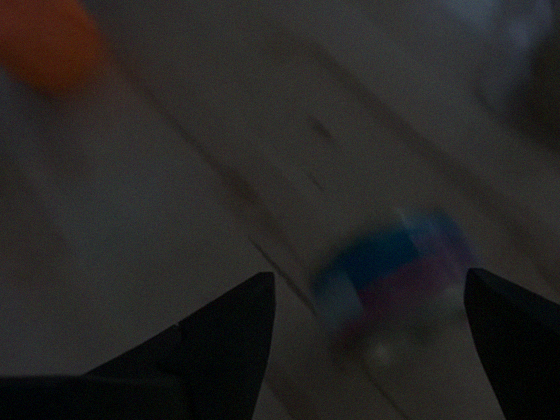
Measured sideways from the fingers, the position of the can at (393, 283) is 10 mm to the right.
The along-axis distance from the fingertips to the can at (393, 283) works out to 45 mm.
